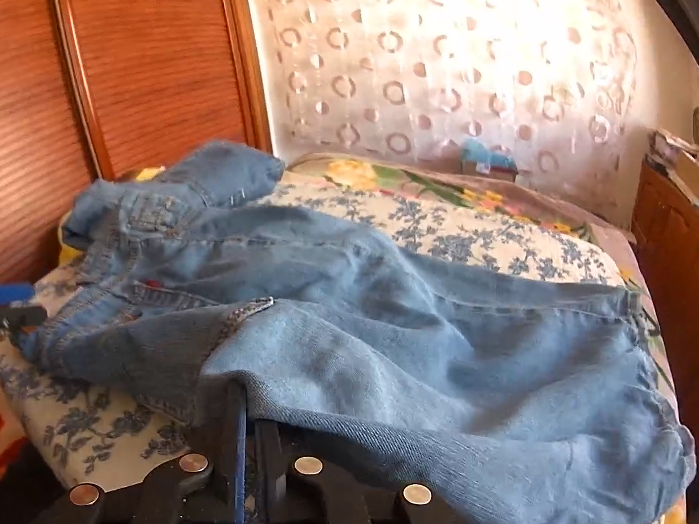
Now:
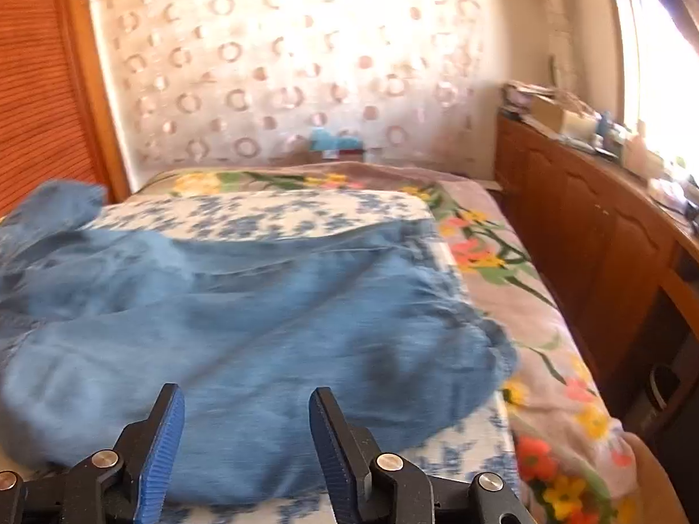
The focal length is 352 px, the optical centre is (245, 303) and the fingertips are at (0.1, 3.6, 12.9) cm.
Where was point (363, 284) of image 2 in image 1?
[604, 357]
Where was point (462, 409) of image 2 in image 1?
[661, 508]
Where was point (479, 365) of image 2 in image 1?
[676, 471]
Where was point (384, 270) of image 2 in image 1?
[616, 345]
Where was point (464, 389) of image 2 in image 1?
[665, 489]
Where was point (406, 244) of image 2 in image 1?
[628, 319]
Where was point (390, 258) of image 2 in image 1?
[619, 332]
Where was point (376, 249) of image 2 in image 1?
[604, 317]
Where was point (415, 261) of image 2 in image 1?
[634, 341]
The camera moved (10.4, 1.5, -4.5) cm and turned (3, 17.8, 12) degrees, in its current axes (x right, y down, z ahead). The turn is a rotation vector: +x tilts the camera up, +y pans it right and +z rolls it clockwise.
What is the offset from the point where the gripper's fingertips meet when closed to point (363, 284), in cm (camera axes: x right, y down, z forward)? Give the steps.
In image 1: (604, 357)
Lens distortion: too large to triangulate
Depth ≈ 25.3 cm
Right of the camera ≈ 8.8 cm
Down from the camera ≈ -1.4 cm
From the fingertips = (right, down, depth) - fingertips = (8.8, -1.4, 25.3) - (0.1, 3.6, 12.9) = (8.7, -5.0, 12.4) cm
Between the fingers? no
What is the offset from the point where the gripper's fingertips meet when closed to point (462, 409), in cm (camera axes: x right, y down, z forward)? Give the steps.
In image 1: (661, 508)
Lens distortion: too large to triangulate
Depth ≈ 16.3 cm
Right of the camera ≈ 12.2 cm
Down from the camera ≈ 6.0 cm
From the fingertips = (right, down, depth) - fingertips = (12.2, 6.0, 16.3) - (0.1, 3.6, 12.9) = (12.1, 2.4, 3.4) cm
Between the fingers? no
